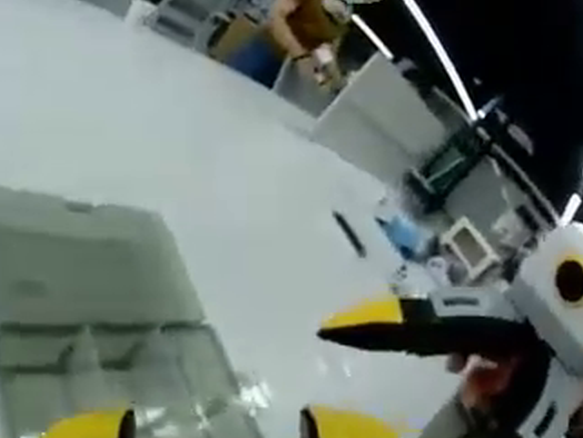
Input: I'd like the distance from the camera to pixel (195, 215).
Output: 0.461 metres
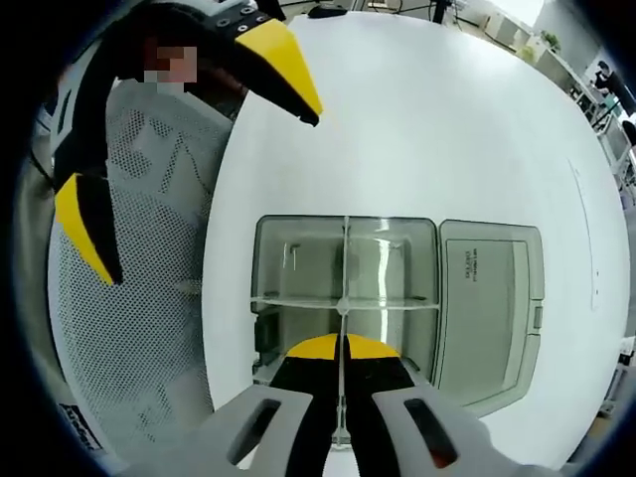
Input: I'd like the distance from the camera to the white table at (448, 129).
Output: 0.191 metres
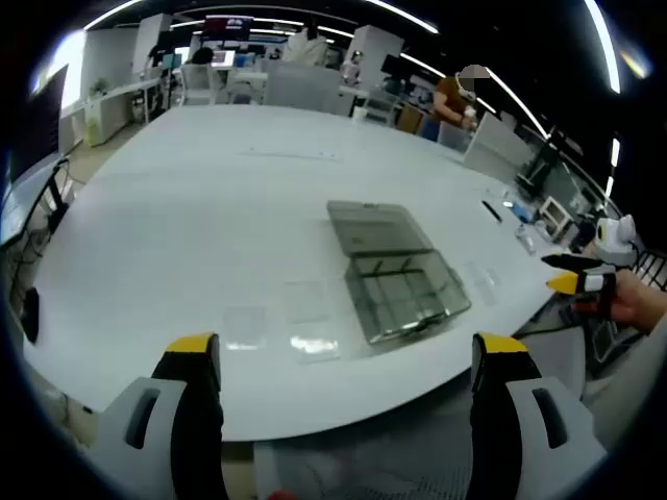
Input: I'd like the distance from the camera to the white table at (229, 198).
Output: 0.366 metres
